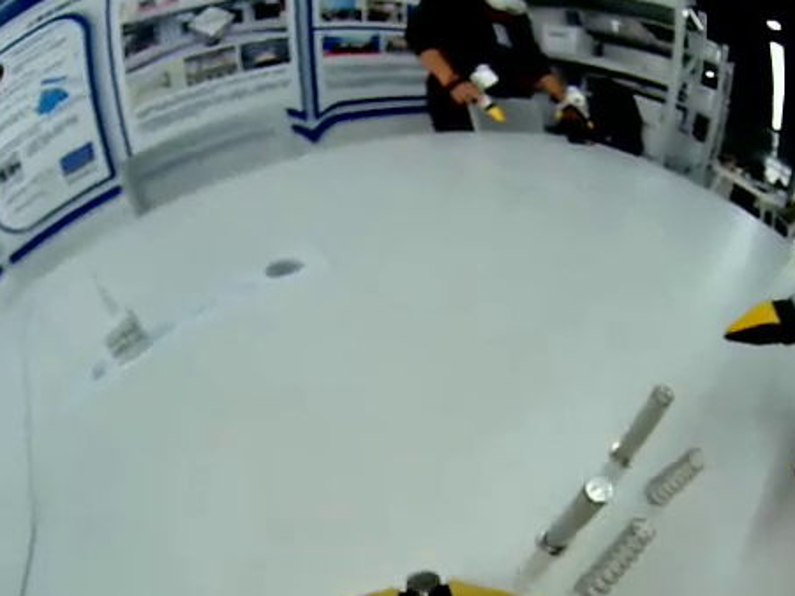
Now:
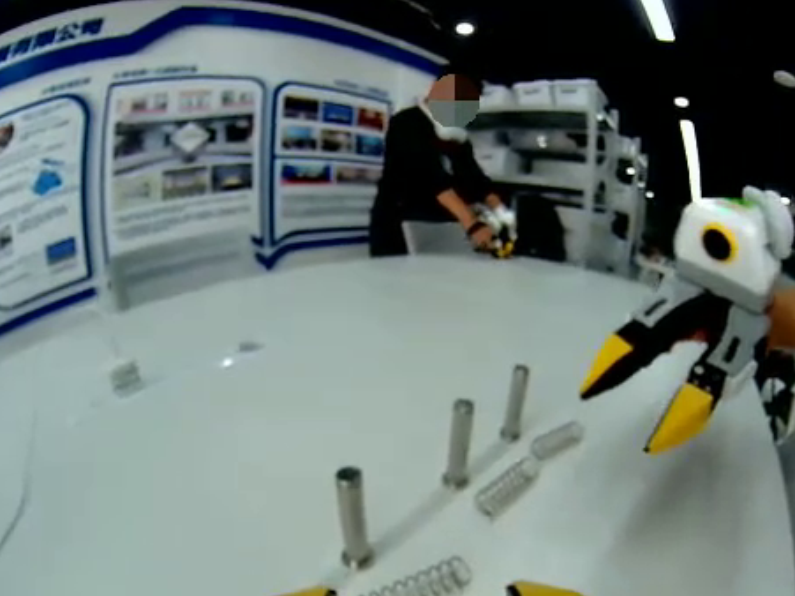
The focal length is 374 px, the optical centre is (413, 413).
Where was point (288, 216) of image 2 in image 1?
[333, 86]
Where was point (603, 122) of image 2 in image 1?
[690, 21]
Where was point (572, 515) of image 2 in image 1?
out of view
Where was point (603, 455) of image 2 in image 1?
[713, 497]
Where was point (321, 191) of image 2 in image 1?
[370, 60]
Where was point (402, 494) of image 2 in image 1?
[484, 561]
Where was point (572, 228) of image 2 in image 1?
[651, 122]
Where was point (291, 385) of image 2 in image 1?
[336, 340]
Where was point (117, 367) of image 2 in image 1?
[111, 331]
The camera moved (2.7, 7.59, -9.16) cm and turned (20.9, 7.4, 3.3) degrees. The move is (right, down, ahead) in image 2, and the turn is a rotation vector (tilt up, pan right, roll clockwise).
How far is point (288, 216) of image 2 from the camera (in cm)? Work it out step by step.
Same point in image 1: (333, 86)
Lens distortion: too large to triangulate
Depth ≈ 199.0 cm
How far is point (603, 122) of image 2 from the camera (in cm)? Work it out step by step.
Same point in image 1: (690, 21)
Lens distortion: too large to triangulate
Depth ≈ 177.8 cm
